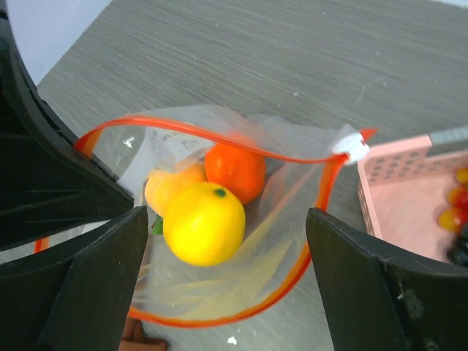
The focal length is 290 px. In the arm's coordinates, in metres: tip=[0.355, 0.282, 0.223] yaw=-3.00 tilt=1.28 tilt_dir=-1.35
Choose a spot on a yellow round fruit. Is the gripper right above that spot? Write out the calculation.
Yellow round fruit: at (203, 224)
Going straight down, the gripper lands at: (274, 260)
Error right in the picture ≈ -0.048 m
Error up in the picture ≈ 0.020 m
Picture right, in the arm's axes = (cos(yaw), sin(yaw)) = (cos(-3.00), sin(-3.00)) = (-0.990, -0.141)
Picture up, in the arm's axes = (-sin(yaw), cos(yaw)) = (0.141, -0.990)
Move = error right * picture right + error up * picture up = -0.048 * (-0.990, -0.141) + 0.020 * (0.141, -0.990) = (0.050, -0.013) m
Target = tip + move = (0.355, 0.282) + (0.050, -0.013) = (0.405, 0.269) m
Length of the move = sqrt(0.050^2 + (-0.013)^2) = 0.052 m
Lined up (within 0.02 m)? 0.052 >= 0.02, so no
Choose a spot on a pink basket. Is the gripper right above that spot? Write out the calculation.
Pink basket: at (406, 175)
Going straight down, the gripper lands at: (274, 260)
Error right in the picture ≈ 0.150 m
Error up in the picture ≈ 0.080 m
Picture right, in the arm's axes = (cos(yaw), sin(yaw)) = (cos(-3.00), sin(-3.00)) = (-0.990, -0.141)
Picture up, in the arm's axes = (-sin(yaw), cos(yaw)) = (0.141, -0.990)
Move = error right * picture right + error up * picture up = 0.150 * (-0.990, -0.141) + 0.080 * (0.141, -0.990) = (-0.137, -0.100) m
Target = tip + move = (0.355, 0.282) + (-0.137, -0.100) = (0.218, 0.182) m
Length of the move = sqrt((-0.137)^2 + (-0.100)^2) = 0.170 m
Lined up (within 0.02 m)? 0.170 >= 0.02, so no
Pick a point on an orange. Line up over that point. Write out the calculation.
Orange: at (236, 168)
Going straight down, the gripper lands at: (274, 260)
Error right in the picture ≈ -0.024 m
Error up in the picture ≈ 0.085 m
Picture right, in the arm's axes = (cos(yaw), sin(yaw)) = (cos(-3.00), sin(-3.00)) = (-0.990, -0.141)
Picture up, in the arm's axes = (-sin(yaw), cos(yaw)) = (0.141, -0.990)
Move = error right * picture right + error up * picture up = -0.024 * (-0.990, -0.141) + 0.085 * (0.141, -0.990) = (0.036, -0.081) m
Target = tip + move = (0.355, 0.282) + (0.036, -0.081) = (0.391, 0.201) m
Length of the move = sqrt(0.036^2 + (-0.081)^2) = 0.089 m
Lined up to begin with (within 0.02 m)? 0.089 >= 0.02, so no
